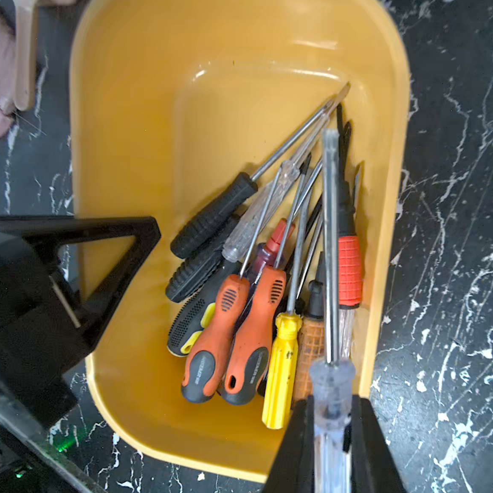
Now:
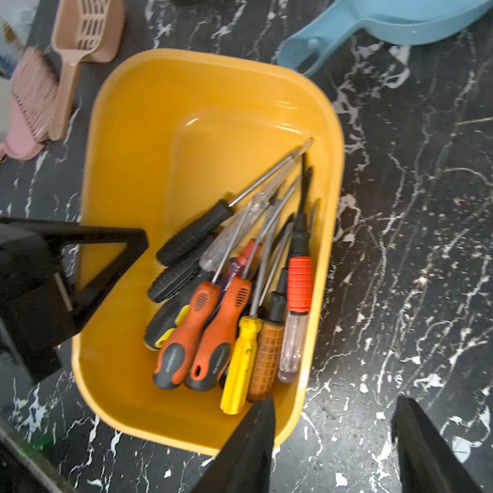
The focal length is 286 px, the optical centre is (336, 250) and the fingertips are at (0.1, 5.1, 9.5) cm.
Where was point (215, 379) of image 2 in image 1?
[253, 390]
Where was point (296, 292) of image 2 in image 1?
[345, 280]
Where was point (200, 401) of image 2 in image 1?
[237, 416]
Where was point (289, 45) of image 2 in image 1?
out of view
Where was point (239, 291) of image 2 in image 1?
[273, 284]
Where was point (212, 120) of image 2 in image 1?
[222, 71]
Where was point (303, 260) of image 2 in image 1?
[350, 240]
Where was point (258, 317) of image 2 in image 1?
[297, 313]
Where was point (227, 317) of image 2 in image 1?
[261, 316]
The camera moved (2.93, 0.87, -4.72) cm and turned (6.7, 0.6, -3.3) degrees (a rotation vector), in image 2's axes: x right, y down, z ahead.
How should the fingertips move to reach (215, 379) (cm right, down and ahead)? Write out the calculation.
Match in image 1: (253, 390)
Lens distortion: small
Corrected for the turn = (253, 390) rotated by (-6.7, -0.6, 3.3) degrees = (235, 429)
Parallax in y = 429 - 379 = 50 px
Pixels from centre = 429 - 250 = 179 px
Depth = (focal length * move down - pixels from centre * move ahead) / parallax = (286 * 0.87 - 179 * (-4.72)) / 50 = (248.82 - (-844.88)) / 50 = 1093.7 / 50 = 21.9 cm
Right of the camera ~ -9.2 cm
Down from the camera ~ 9.2 cm
From the fingertips = (right, down, depth) - fingertips = (-9.2, 9.2, 21.9) - (0.1, 5.1, 9.5) = (-9.3, 4.1, 12.4) cm
Between the fingers? no
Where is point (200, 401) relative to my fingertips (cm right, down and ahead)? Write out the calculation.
Match in image 1: (237, 416)
Lens distortion: small
Corrected for the turn = (237, 416) rotated by (-6.7, -0.6, 3.3) degrees = (214, 458)
Parallax in y = 458 - 401 = 57 px
Pixels from centre = 458 - 250 = 208 px
Depth = (focal length * move down - pixels from centre * move ahead) / parallax = (286 * 0.87 - 208 * (-4.72)) / 57 = (248.82 - (-981.76)) / 57 = 1230.58 / 57 = 21.6 cm
Right of the camera ~ -10.3 cm
Down from the camera ~ 10.7 cm
From the fingertips = (right, down, depth) - fingertips = (-10.3, 10.7, 21.6) - (0.1, 5.1, 9.5) = (-10.4, 5.6, 12.1) cm
Between the fingers? no
